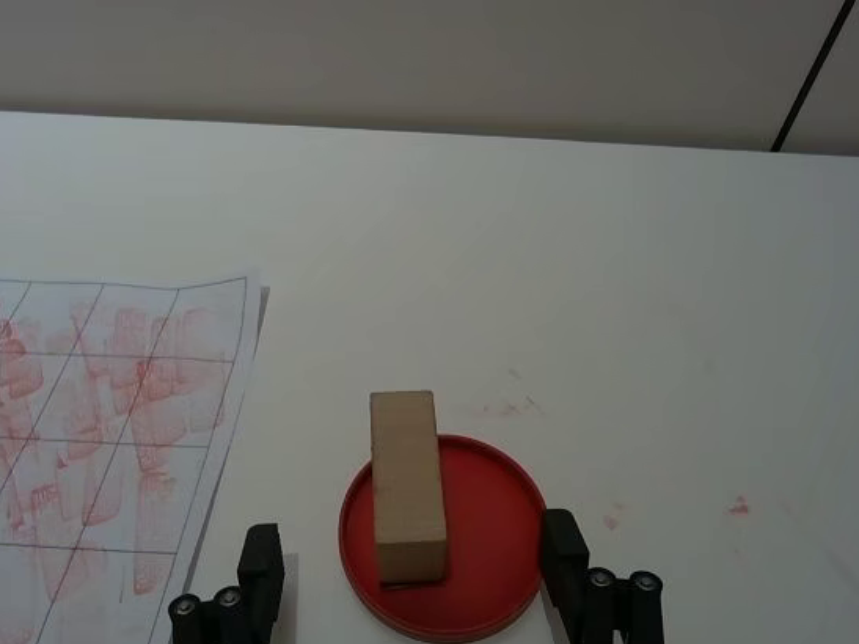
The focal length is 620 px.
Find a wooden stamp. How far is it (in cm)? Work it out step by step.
Pixel: (409, 489)
Opposite edges: (398, 392), (414, 583)
Apparent span = √((414 − 398)² + (583 − 392)²) = 192 px
Real span ≈ 5.7 cm
Distance = focal length × real span ÷ apparent span = 620 × 5.7 ÷ 192 = 18.4 cm
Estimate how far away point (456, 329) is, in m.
0.249
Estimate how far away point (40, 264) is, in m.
0.269
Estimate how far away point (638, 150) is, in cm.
30.2
